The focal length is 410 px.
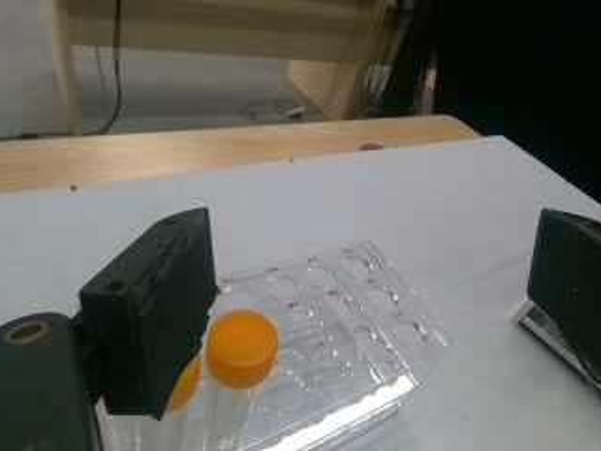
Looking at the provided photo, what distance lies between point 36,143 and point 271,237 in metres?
0.240

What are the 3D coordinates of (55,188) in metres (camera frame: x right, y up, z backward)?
(-0.186, 0.028, -0.325)

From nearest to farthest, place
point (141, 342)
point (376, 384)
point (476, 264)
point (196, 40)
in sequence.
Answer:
point (141, 342), point (376, 384), point (476, 264), point (196, 40)

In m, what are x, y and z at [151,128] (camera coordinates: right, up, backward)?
(-0.598, 0.390, -1.689)

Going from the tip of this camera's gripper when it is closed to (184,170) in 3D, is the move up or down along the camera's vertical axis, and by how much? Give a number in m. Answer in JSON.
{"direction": "up", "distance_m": 0.057}

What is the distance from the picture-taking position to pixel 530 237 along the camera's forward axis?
1.400ft

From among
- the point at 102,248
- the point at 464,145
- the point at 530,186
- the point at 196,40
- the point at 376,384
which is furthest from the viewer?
the point at 196,40

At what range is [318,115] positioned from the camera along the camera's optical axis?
2.088 metres

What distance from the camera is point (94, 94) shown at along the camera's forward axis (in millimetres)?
1674

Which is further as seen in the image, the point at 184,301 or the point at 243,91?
the point at 243,91

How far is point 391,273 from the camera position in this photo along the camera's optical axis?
9.04 inches

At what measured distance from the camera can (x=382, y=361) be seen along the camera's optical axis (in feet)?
0.618

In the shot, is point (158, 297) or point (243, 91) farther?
point (243, 91)

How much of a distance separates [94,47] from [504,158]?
1.469 m

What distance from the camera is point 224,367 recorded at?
11.7 cm

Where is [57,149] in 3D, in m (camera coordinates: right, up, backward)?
(-0.224, 0.070, -0.392)

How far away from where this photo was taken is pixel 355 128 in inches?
22.63

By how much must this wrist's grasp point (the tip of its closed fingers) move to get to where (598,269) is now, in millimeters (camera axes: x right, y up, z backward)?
(43, -7, 32)

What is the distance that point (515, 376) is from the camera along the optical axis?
283 millimetres

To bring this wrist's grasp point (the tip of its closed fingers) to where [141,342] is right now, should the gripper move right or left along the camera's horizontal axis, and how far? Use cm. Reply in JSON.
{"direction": "left", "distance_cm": 4.5}

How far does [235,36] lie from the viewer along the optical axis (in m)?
1.524

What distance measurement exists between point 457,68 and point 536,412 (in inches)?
55.18

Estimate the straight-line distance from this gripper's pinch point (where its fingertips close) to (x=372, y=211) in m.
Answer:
0.293

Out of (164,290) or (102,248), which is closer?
(164,290)

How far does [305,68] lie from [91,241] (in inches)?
81.35

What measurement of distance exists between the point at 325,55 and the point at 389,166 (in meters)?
1.409

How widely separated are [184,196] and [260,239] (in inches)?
3.00
